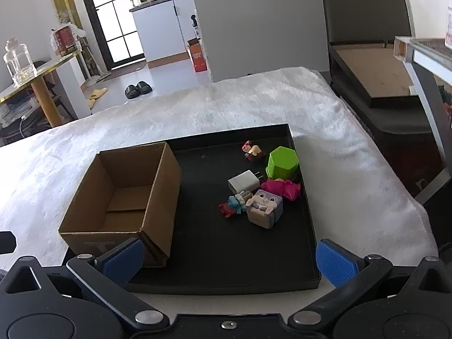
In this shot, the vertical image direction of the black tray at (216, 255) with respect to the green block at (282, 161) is down.
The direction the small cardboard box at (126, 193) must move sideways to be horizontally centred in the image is right.
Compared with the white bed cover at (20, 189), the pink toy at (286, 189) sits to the right in the photo.
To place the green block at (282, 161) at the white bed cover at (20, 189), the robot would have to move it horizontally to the left in the image.
